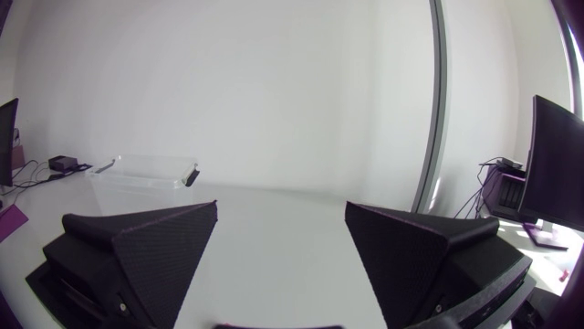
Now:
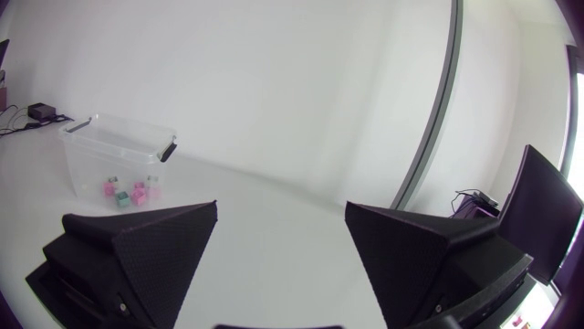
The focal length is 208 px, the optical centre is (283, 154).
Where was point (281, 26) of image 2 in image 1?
[274, 46]
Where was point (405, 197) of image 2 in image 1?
[427, 184]
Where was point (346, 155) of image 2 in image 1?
[362, 154]
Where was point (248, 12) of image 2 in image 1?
[241, 39]
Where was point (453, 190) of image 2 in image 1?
[476, 164]
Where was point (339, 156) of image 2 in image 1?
[356, 156]
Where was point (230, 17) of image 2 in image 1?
[225, 47]
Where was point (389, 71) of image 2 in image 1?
[384, 64]
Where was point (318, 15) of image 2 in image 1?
[305, 27]
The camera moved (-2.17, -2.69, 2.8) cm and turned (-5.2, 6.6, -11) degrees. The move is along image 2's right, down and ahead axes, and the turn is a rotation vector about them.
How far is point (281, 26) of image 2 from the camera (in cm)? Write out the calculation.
Match in image 1: (274, 46)
Lens distortion: too large to triangulate
Depth ~ 63.5 cm
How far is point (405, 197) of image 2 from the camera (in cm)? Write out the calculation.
Match in image 1: (427, 184)
Lens distortion: too large to triangulate
Depth ~ 63.5 cm
